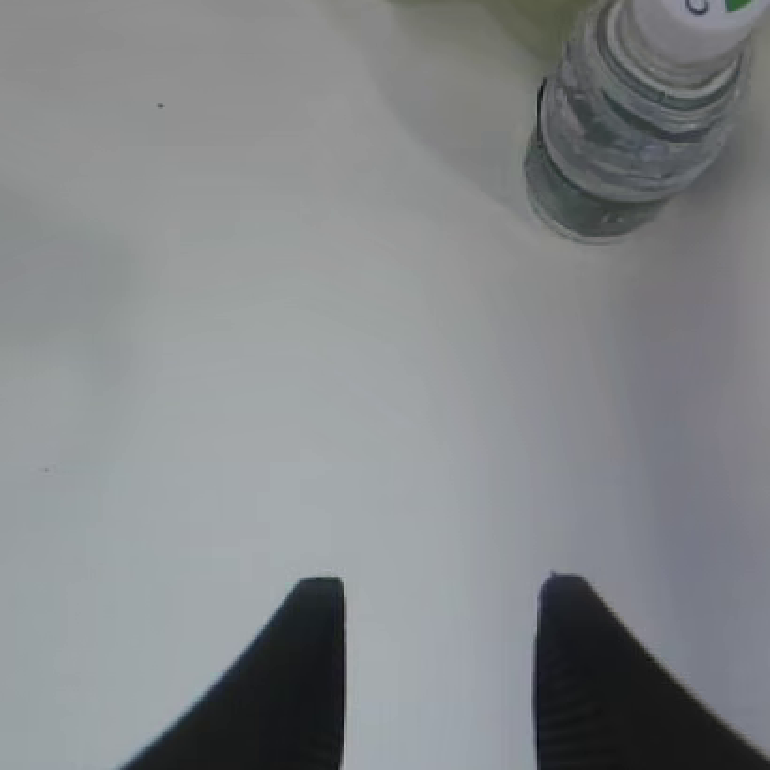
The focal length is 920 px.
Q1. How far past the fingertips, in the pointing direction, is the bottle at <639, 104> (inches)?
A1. approx. 6.6 in

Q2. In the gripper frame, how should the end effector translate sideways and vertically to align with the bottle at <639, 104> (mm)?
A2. right 56 mm, then up 61 mm

